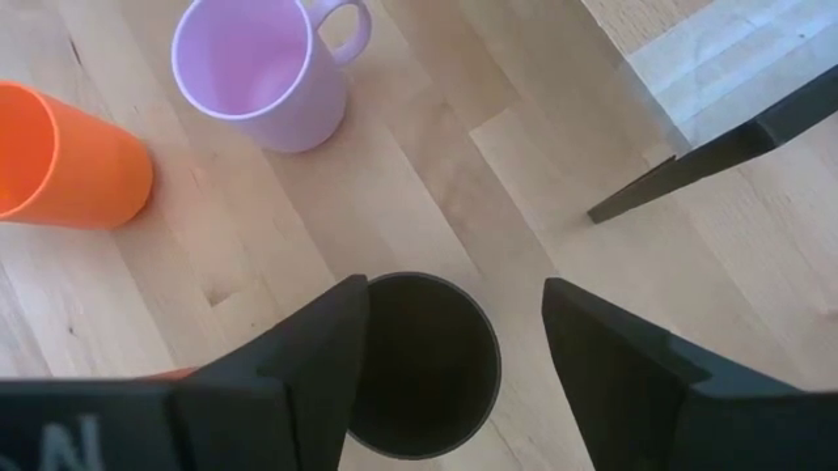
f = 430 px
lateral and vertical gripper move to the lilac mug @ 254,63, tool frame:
Left 5.1 in, up 2.6 in.
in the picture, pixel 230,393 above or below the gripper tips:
Below.
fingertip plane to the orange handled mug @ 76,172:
6.4 in.
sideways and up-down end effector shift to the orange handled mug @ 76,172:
Left 8.8 in, up 0.1 in.
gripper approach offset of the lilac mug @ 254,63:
9.2 in.
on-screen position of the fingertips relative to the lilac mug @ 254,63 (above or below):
Below.
